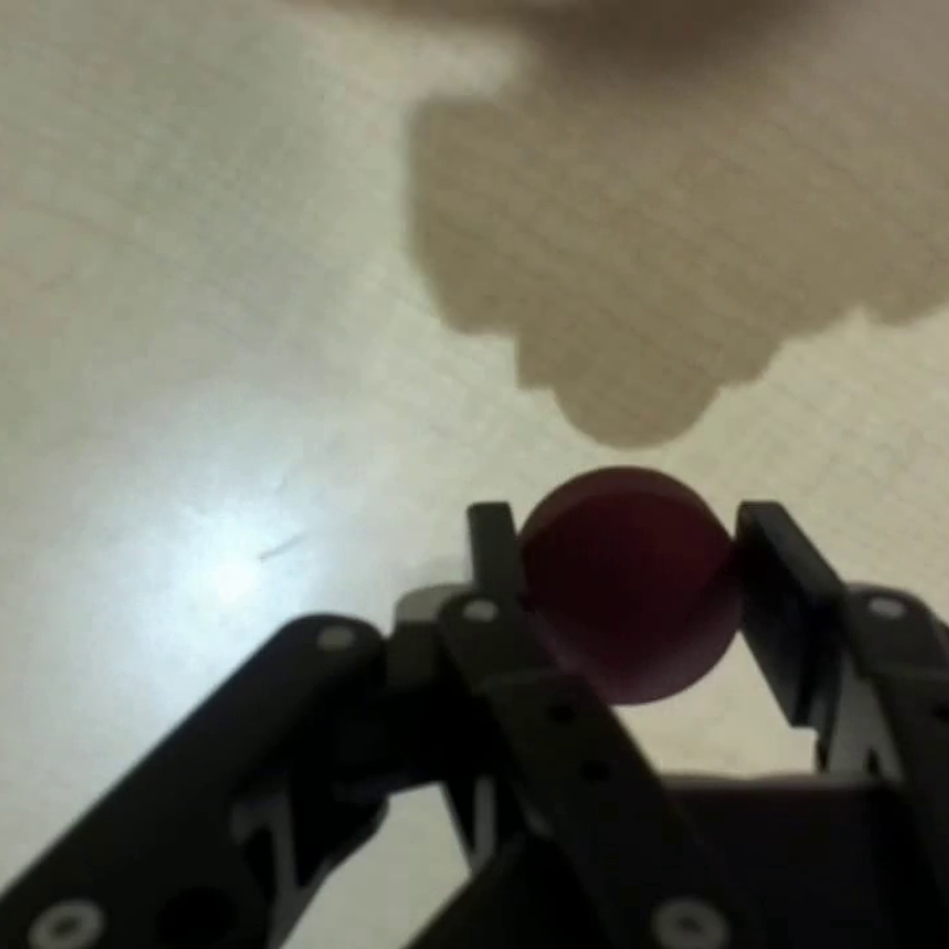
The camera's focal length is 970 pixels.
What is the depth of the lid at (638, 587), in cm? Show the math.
True size ≈ 4.1 cm
Edges: (560, 486), (705, 673)
Size in the image = √((705 − 560)² + (673 − 486)²) = 237 px
Distance = focal length × true size / size in the image = 970 × 4.1 / 237 = 16.8 cm
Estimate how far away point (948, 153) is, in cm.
21.3
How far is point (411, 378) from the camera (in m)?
0.22
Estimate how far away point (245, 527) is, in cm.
23.3
